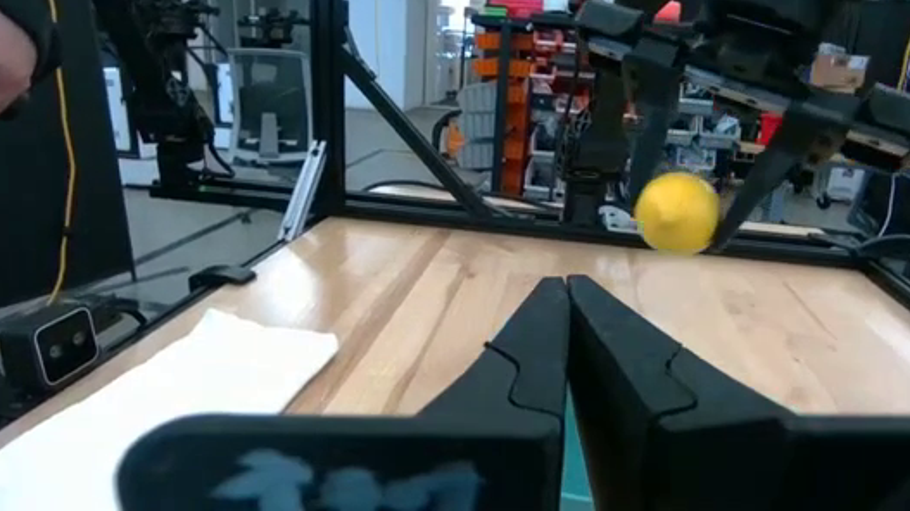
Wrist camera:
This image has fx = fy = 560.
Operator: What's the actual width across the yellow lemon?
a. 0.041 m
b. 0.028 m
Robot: a.
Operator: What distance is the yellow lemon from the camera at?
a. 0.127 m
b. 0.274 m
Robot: b.
